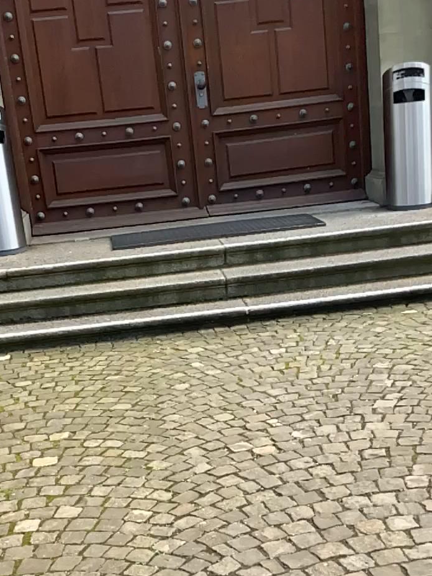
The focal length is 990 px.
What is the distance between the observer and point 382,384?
4.56 meters

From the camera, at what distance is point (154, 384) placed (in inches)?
196

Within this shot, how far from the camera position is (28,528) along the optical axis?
338 centimetres

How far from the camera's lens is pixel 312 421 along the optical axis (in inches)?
164

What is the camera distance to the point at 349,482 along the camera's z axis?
3.51 m

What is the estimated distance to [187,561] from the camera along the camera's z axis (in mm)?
3023
